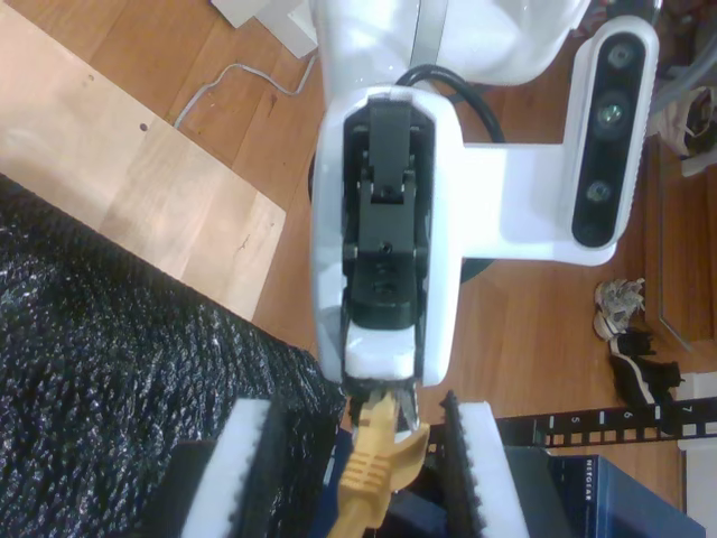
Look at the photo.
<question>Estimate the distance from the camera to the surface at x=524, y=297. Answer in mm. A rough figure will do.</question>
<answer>Approx. 2478 millimeters</answer>
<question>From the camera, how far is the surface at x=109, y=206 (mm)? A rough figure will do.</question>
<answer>Approx. 615 millimeters</answer>
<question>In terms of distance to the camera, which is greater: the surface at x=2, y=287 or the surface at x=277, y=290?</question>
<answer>The surface at x=277, y=290</answer>
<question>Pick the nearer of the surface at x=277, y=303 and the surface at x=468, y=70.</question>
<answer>The surface at x=468, y=70</answer>
